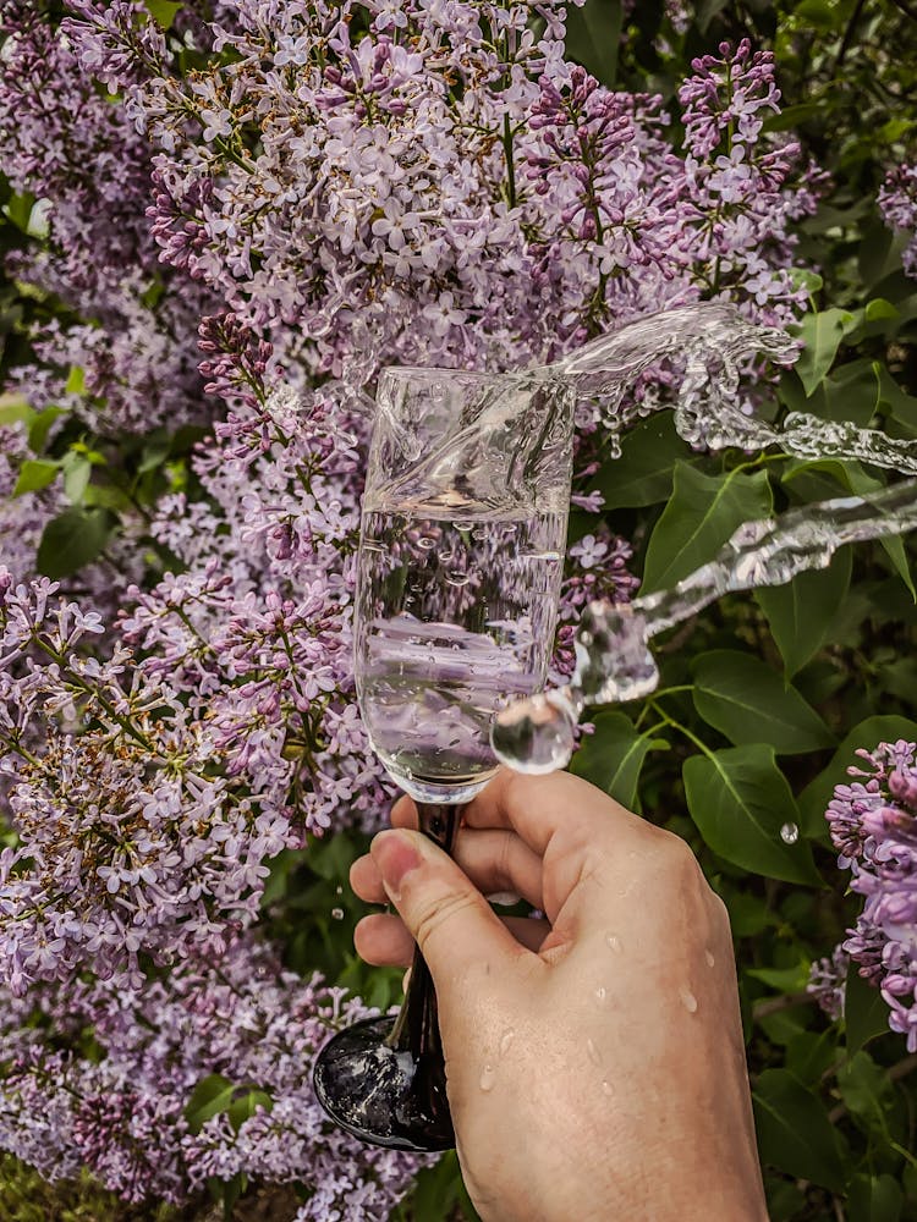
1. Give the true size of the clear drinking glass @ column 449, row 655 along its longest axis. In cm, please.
17.6 centimeters
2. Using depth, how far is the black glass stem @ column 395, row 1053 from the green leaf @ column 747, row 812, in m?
0.116 meters
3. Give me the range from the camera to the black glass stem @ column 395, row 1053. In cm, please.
41.4 centimeters
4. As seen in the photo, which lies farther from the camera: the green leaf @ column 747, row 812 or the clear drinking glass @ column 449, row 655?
The green leaf
